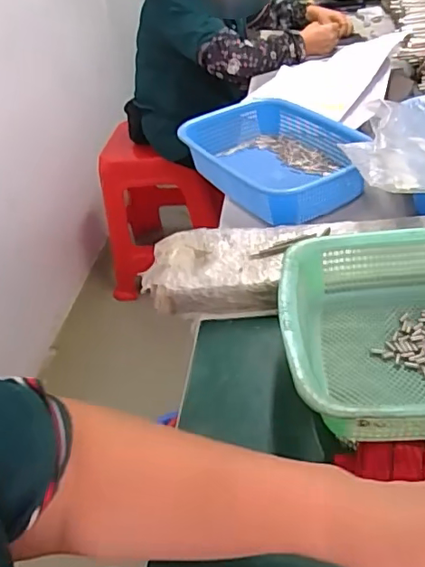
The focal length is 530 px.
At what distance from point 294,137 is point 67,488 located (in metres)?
0.64

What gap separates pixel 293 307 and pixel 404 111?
0.43 meters

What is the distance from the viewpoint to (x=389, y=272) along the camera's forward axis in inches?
21.94

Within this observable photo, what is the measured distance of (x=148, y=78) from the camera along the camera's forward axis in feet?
4.29

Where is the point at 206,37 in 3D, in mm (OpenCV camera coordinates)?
(-10, -545, 1095)

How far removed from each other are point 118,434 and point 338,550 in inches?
6.14

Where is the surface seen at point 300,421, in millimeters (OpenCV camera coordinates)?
(88, 125, 520)

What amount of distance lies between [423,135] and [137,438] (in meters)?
0.57

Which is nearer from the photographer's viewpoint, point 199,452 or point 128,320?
point 199,452

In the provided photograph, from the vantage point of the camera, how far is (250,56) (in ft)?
3.74

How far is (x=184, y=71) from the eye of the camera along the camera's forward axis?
47.79 inches

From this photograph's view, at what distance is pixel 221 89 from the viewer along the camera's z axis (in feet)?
3.95

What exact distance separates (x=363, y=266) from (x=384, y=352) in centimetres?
9.5

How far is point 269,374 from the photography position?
1.707 ft

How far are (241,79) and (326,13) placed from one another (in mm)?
349

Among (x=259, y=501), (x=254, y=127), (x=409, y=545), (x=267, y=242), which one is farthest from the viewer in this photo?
(x=254, y=127)

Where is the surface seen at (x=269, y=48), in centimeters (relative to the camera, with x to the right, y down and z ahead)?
(13.6, -55.2, 114.6)

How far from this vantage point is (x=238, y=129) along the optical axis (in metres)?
0.87

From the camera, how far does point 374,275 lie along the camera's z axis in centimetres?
56.0

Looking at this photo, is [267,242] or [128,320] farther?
[128,320]

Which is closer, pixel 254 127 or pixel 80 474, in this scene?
pixel 80 474

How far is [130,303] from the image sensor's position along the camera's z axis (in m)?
1.84

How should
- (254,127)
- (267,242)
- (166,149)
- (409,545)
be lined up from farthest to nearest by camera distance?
(166,149) > (254,127) > (267,242) > (409,545)
